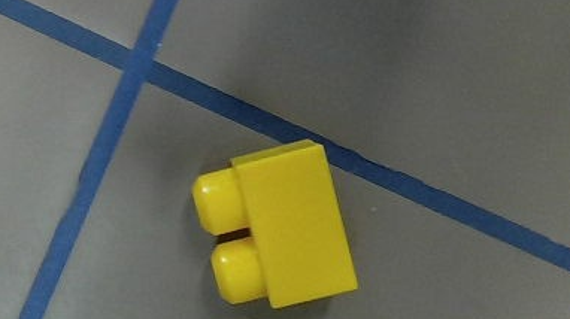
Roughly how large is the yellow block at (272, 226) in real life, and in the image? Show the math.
Physical size: about 6.4 cm
Edges: (254, 154), (291, 303)
Size in pixels = sqrt((291 - 254)^2 + (303 - 154)^2) = 154 px
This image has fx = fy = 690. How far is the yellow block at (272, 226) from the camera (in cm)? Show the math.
Depth = focal length * physical size / size in pixels = 690 * 6.4 / 154 = 28.7 cm
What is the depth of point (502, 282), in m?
0.322
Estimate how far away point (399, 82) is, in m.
0.313
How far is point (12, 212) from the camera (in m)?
0.314
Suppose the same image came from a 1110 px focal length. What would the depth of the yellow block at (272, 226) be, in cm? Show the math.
Depth = focal length * physical size / size in pixels = 1110 * 6.4 / 154 = 46.1 cm
